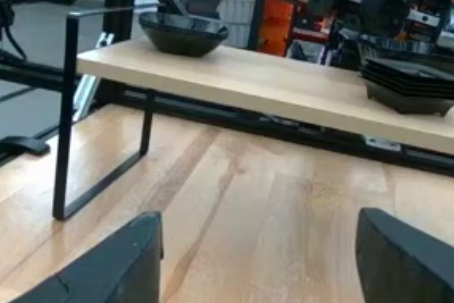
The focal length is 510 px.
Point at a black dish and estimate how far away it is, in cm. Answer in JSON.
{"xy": [183, 35], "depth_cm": 46.9}
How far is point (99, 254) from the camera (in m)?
0.082
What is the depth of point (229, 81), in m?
0.405
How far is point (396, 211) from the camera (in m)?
0.584
